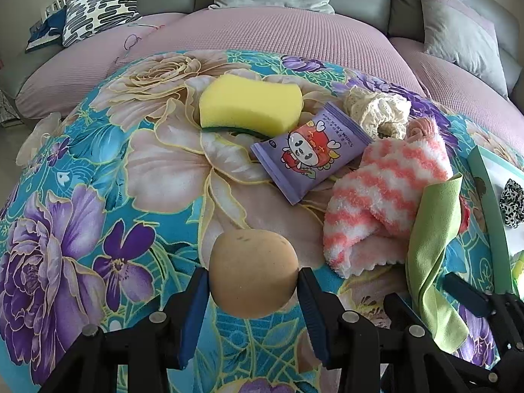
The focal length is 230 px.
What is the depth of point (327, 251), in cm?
15.4
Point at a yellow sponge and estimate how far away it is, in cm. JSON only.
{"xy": [234, 103], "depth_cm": 19.9}
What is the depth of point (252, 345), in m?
0.136
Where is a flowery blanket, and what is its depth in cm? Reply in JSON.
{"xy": [127, 198], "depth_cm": 19.0}
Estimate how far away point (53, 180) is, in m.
0.201
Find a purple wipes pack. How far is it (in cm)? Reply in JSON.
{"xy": [301, 158], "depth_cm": 18.3}
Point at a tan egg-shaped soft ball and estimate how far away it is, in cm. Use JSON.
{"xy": [253, 270], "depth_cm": 11.0}
